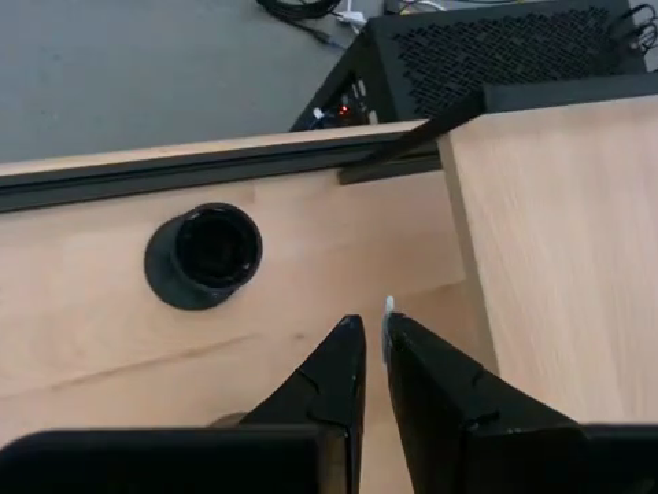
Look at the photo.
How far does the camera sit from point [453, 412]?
Roughly 64 mm

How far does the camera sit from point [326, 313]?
Roughly 343 mm

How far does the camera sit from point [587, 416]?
Roughly 232 mm

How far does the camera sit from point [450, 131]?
Roughly 218 mm

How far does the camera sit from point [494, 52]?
Roughly 766 mm

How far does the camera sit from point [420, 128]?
Roughly 234 mm

